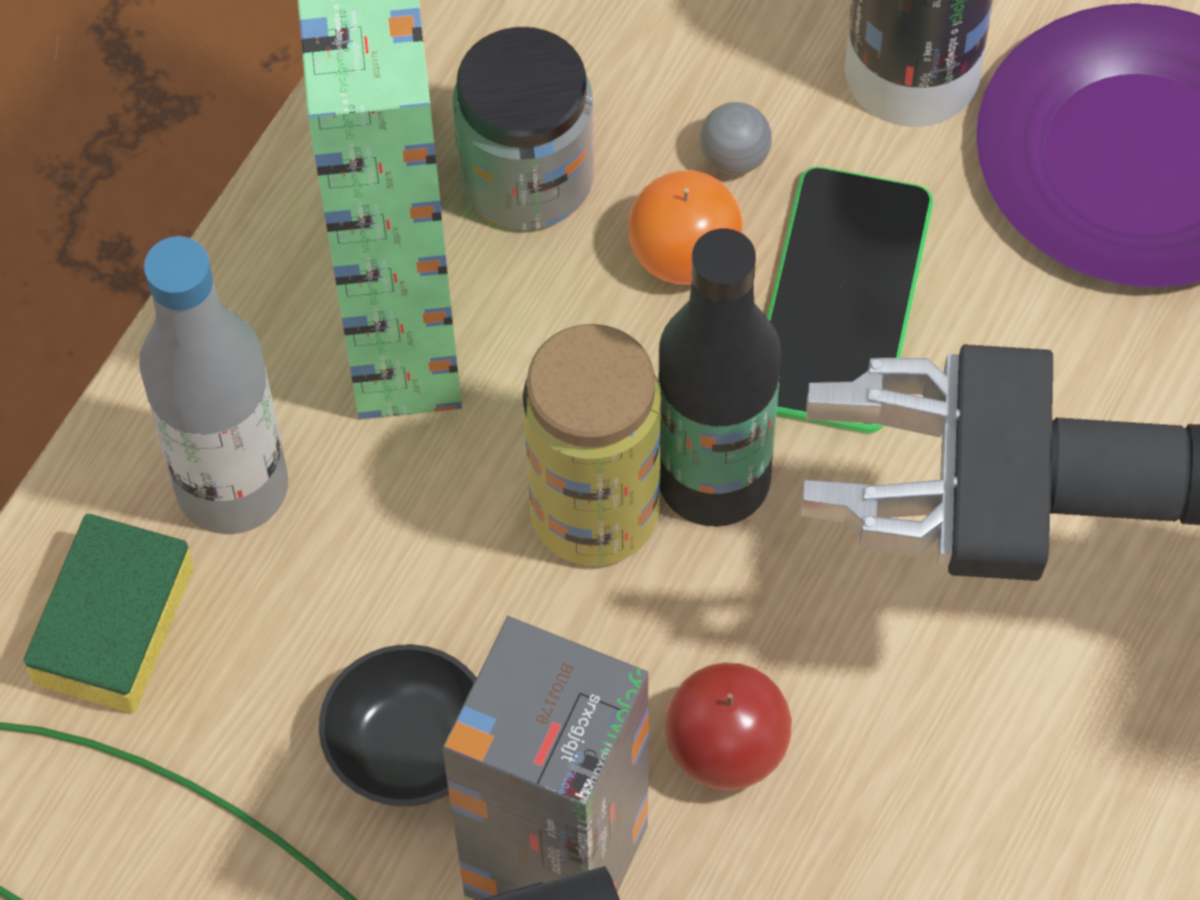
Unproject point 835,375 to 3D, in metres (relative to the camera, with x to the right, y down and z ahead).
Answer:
(0.125, -0.040, 1.773)

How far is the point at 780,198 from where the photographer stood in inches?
72.11

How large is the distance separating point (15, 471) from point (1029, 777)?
112.3 centimetres

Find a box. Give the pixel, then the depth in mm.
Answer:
(381, 201), 1577 mm

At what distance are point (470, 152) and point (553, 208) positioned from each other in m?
0.061

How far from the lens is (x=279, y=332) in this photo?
1.798 meters

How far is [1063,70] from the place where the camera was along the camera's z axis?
185.6 cm

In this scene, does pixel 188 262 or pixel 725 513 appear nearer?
pixel 188 262

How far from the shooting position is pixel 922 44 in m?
1.778

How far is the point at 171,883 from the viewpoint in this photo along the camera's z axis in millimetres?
1658

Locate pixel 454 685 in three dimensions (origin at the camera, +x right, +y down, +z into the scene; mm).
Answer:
(-74, 119, 1688)

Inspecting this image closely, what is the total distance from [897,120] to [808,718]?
35.9cm

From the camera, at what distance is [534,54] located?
175.8cm

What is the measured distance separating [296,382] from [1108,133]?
46.8 cm

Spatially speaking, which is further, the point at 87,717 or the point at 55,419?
the point at 55,419

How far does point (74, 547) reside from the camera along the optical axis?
1.708 m

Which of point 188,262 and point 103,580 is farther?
point 103,580

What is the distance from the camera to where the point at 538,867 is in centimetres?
156.5

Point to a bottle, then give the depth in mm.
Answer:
[718, 388], 1612 mm
